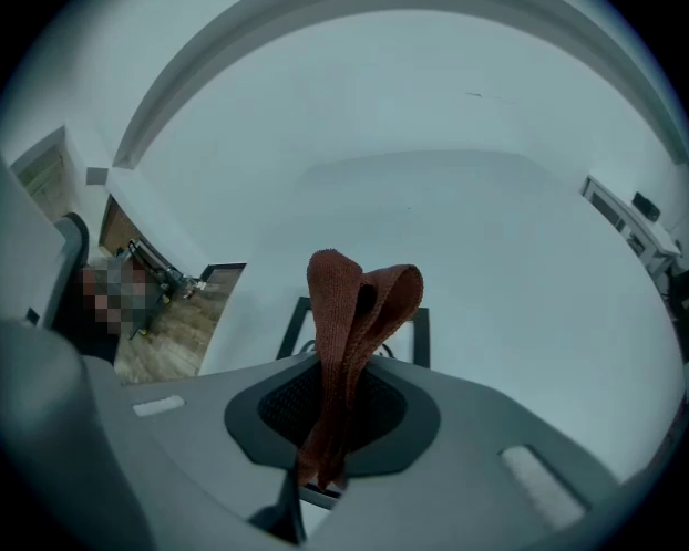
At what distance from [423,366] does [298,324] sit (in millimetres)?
140

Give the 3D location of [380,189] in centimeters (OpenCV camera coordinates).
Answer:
(8.4, -19.8, 35.6)

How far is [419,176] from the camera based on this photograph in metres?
0.37

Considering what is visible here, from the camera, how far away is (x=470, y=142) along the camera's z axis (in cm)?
46.4

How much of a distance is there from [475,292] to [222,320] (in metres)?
0.35

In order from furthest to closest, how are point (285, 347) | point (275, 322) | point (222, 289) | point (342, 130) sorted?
point (222, 289) → point (342, 130) → point (275, 322) → point (285, 347)

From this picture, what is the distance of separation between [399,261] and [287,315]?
16.3cm

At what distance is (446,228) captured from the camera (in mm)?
237

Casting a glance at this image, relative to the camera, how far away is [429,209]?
0.904 ft

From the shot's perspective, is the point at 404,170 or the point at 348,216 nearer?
the point at 348,216

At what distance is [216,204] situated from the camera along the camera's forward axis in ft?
2.92

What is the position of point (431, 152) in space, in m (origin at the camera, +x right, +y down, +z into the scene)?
(0.316, -0.445, 0.482)

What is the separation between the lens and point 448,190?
30.4cm

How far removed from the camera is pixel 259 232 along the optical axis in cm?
105.0

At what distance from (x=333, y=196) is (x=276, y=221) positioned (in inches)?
5.98

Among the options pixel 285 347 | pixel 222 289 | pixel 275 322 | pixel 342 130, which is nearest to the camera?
pixel 285 347

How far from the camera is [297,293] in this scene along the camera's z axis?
221 mm

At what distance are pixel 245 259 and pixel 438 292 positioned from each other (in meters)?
1.50

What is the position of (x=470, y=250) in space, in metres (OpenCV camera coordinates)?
(0.177, -0.034, 0.203)

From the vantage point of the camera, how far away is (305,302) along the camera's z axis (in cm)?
20.5

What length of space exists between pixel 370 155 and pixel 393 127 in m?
0.14

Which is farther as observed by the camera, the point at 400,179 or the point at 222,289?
the point at 222,289

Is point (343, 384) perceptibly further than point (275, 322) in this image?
No
